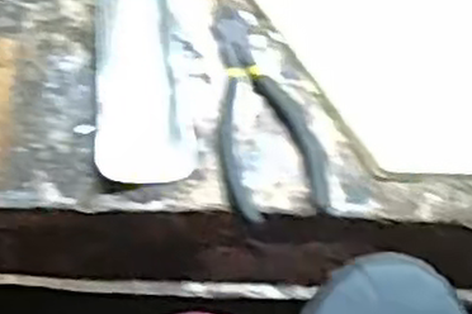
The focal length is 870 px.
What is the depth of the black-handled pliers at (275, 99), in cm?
52.1
